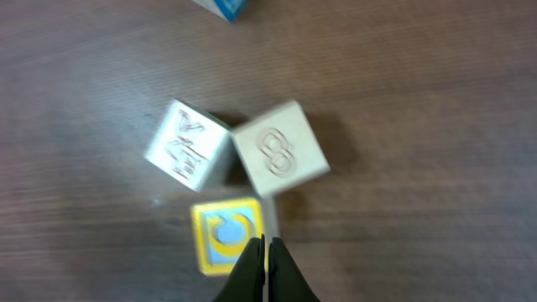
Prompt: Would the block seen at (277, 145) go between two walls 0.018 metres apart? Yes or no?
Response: no

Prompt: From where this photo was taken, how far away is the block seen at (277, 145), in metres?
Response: 0.11

